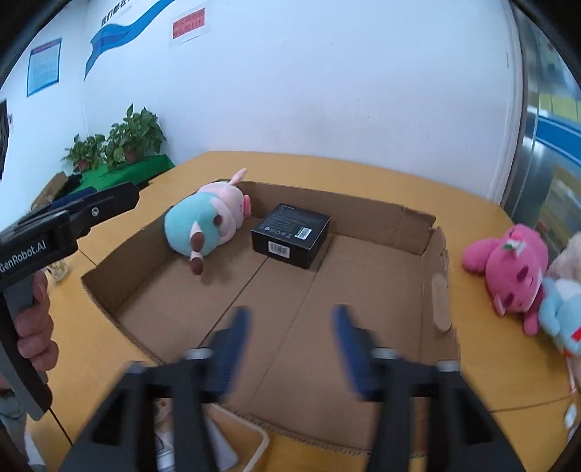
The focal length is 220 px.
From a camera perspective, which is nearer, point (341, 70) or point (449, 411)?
point (449, 411)

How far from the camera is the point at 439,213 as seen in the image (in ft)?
1.610

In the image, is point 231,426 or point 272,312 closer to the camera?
point 231,426

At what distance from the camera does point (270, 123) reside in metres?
0.797

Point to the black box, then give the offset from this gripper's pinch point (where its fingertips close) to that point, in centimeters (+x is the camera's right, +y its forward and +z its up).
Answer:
(290, 236), offset (-0.1, 20.5, 6.0)

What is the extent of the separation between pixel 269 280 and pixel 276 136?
2.356 feet

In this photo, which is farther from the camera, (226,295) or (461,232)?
(461,232)

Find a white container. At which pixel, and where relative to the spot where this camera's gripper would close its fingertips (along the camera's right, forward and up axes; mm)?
(232, 436), offset (-59, 34, -149)

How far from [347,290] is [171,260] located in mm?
295

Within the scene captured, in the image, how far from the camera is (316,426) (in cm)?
16.9

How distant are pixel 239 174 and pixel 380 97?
1.937 feet

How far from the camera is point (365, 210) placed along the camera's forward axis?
1.204 feet

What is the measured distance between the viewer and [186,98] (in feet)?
2.686

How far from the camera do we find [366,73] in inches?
21.59

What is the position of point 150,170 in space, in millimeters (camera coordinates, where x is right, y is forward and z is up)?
(-782, 1017, 458)

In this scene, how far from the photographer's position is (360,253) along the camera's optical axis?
0.365 meters

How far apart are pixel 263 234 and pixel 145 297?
0.704 feet

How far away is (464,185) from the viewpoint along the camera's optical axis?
0.637 m

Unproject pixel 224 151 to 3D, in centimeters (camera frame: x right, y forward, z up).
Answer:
(-31.3, 95.0, 47.7)
